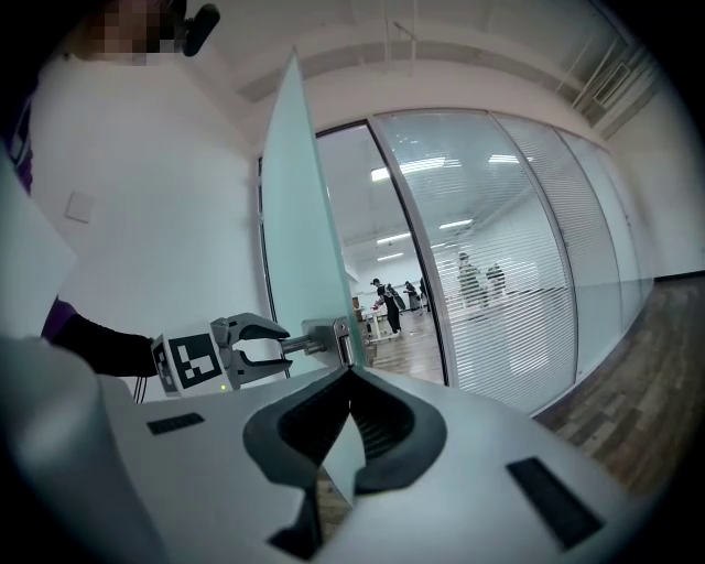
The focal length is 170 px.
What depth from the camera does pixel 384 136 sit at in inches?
34.52

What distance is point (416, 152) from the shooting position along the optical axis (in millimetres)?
839

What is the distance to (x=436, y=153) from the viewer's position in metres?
0.817

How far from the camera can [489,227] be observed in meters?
0.752

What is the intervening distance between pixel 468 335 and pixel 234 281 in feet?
4.086

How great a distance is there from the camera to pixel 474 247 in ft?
2.500

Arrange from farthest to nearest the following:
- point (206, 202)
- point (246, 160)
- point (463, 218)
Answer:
point (246, 160), point (463, 218), point (206, 202)

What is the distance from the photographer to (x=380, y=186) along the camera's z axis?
3.048ft

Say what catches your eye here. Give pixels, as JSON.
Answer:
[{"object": "handle", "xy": [314, 338]}]

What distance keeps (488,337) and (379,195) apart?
3.393 ft

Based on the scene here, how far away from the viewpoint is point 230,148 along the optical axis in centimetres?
78.4

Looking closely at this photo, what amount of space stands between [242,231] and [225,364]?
37.95 inches

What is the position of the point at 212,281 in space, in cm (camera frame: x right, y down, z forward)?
(-63.4, -1.1, 61.7)

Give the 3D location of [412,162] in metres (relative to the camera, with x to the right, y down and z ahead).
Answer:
(0.362, -0.735, 0.838)

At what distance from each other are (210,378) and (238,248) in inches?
35.50

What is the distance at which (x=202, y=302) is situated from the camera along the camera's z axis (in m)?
0.545

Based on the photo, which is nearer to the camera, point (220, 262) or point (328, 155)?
point (220, 262)

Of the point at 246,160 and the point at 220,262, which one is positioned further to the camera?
the point at 246,160
